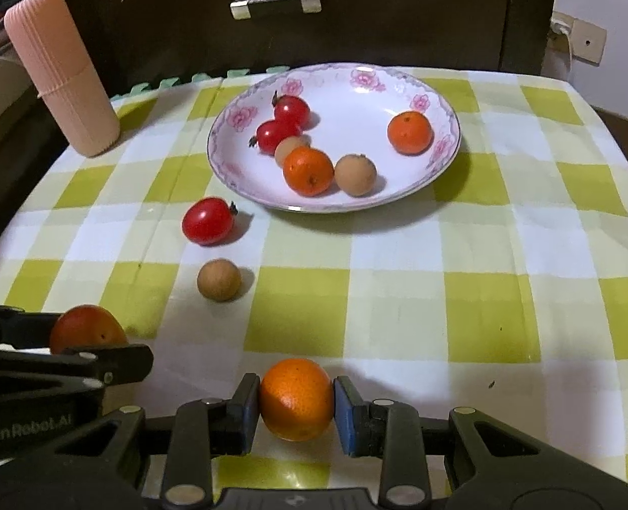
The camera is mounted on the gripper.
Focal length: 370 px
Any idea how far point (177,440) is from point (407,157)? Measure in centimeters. 24.3 cm
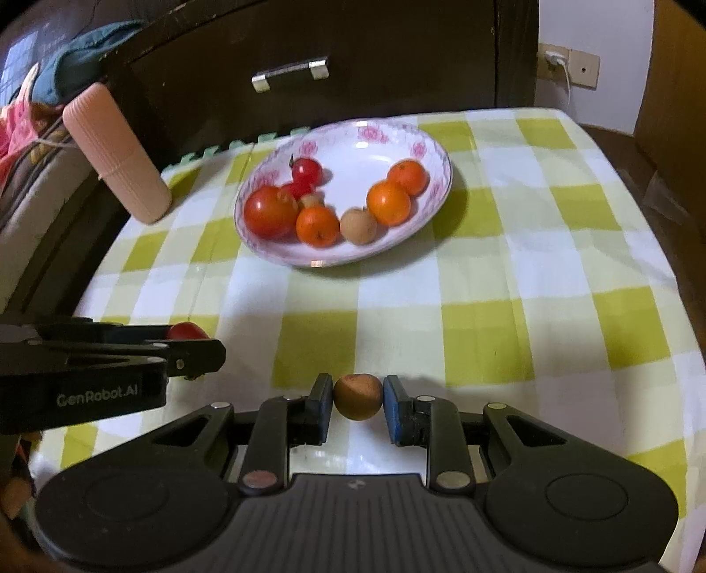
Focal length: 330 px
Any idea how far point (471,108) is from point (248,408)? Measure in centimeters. 37.7 cm
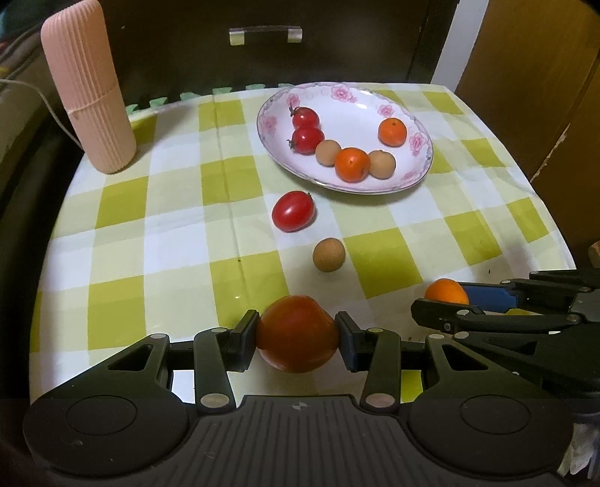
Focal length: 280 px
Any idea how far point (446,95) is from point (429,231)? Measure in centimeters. 29.6 cm
